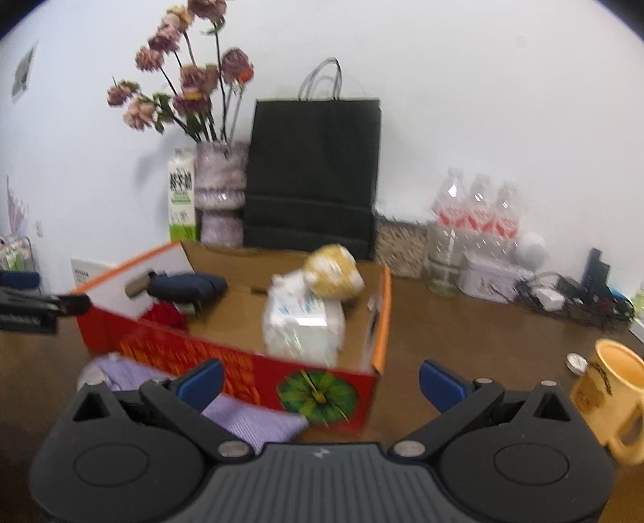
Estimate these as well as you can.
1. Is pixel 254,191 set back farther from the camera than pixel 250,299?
Yes
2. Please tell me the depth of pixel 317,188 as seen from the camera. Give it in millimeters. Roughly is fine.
536
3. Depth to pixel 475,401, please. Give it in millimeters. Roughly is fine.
74
